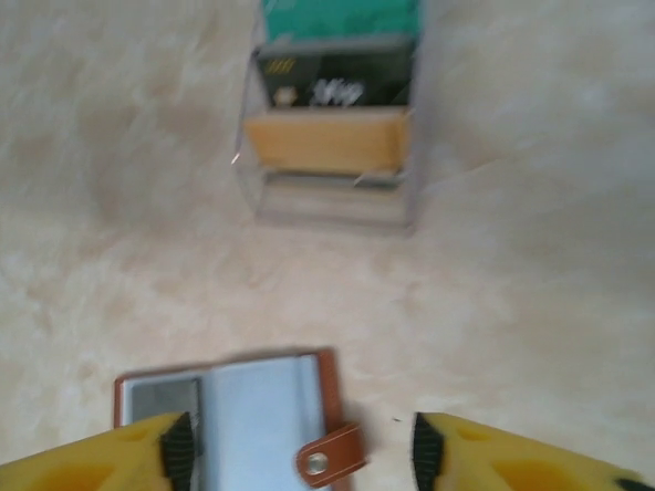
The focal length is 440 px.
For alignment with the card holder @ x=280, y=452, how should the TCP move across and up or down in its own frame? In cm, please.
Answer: left 1.2 cm; down 12.6 cm
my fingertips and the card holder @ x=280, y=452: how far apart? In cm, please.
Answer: approximately 16.5 cm
